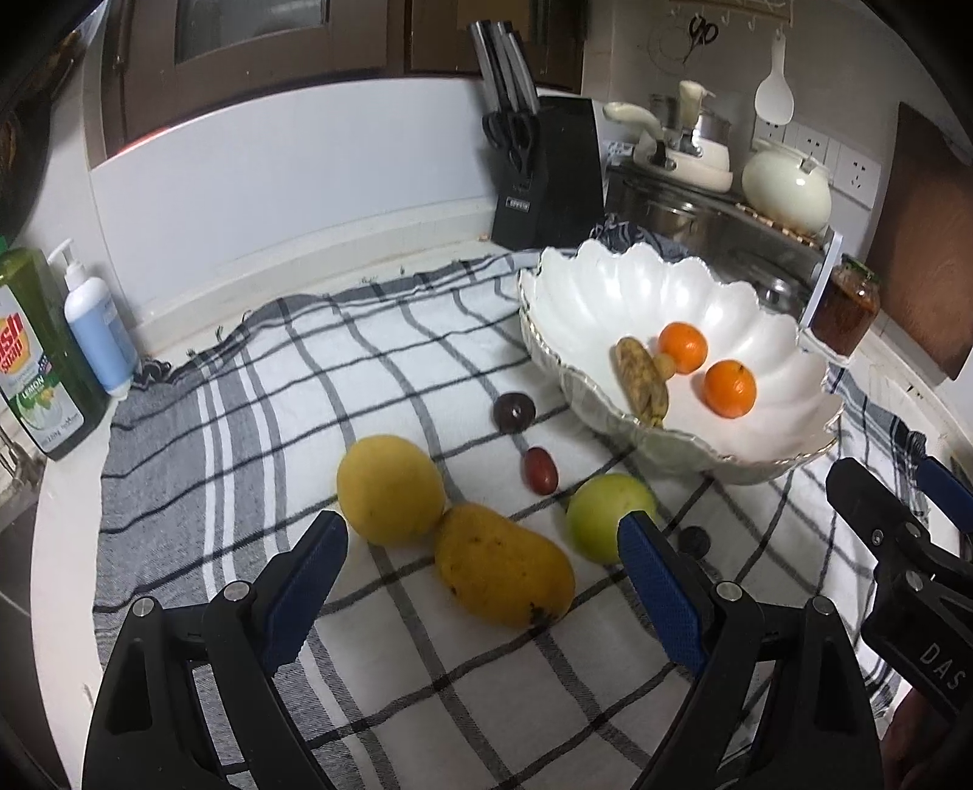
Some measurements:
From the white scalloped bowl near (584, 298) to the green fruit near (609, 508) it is 0.232 m.
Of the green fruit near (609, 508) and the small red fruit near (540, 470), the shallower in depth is the green fruit.
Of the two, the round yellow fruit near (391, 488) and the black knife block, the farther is the black knife block.
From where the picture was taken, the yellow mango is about 0.153 m away.
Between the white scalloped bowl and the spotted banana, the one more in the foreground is the spotted banana.
